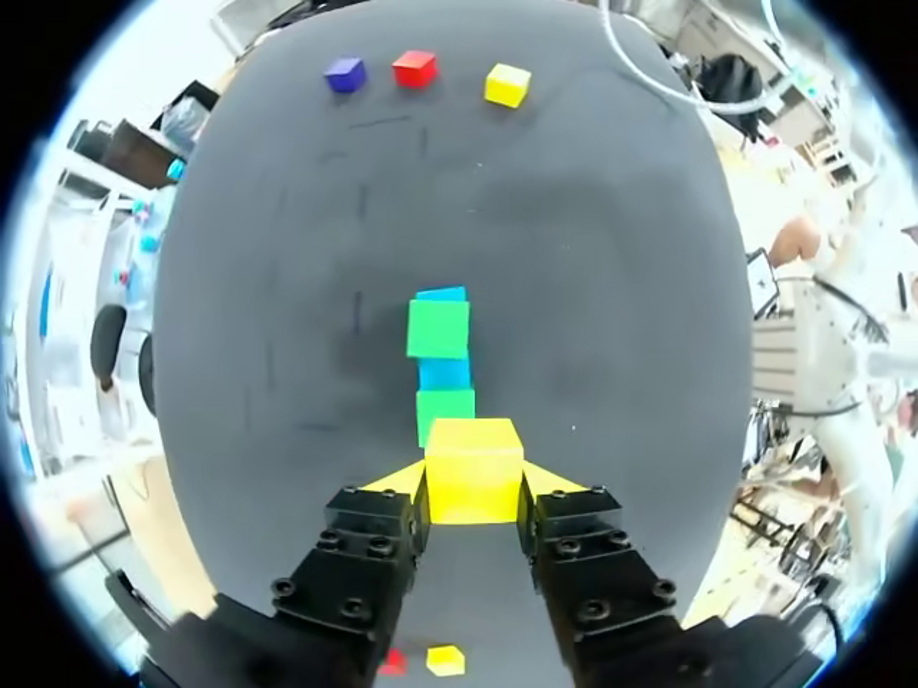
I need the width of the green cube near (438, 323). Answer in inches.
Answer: ~1.2 inches.
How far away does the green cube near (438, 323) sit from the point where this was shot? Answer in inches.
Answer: ~6.0 inches.
